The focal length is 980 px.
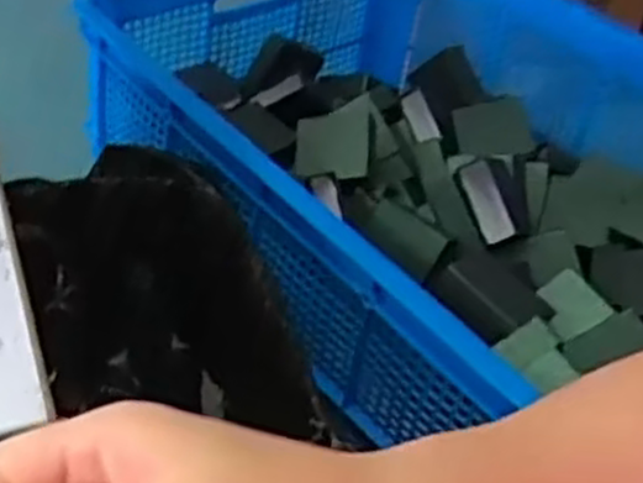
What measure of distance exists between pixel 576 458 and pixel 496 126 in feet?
3.32

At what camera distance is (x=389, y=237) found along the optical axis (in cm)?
110.9

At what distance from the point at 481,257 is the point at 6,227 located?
0.63m

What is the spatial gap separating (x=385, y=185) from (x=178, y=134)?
281 mm

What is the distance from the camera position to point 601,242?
3.825ft

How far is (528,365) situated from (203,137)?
1.247ft

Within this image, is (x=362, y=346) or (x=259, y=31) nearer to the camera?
(x=362, y=346)

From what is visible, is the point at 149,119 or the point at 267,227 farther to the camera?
the point at 149,119

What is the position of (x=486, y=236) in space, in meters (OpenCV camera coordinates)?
(0.176, -0.006, 1.097)

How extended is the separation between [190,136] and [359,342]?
0.28 meters

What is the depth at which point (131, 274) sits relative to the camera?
1.03 metres

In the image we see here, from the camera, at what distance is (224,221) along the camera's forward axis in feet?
3.23

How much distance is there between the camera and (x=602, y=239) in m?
1.16

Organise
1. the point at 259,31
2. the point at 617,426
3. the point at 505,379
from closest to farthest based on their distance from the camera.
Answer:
the point at 617,426 < the point at 505,379 < the point at 259,31

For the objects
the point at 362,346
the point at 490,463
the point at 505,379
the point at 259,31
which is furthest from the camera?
the point at 259,31

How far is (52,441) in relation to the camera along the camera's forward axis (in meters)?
0.27

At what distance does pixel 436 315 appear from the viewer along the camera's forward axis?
84.6 centimetres

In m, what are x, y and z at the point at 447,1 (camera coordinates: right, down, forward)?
(0.183, -0.354, 1.472)

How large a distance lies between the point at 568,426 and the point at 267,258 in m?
0.64

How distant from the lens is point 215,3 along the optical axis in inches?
50.08

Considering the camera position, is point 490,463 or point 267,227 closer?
point 490,463

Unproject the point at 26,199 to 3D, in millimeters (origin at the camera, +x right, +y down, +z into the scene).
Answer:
(-307, -43, 992)

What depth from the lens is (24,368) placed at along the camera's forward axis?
43.1cm
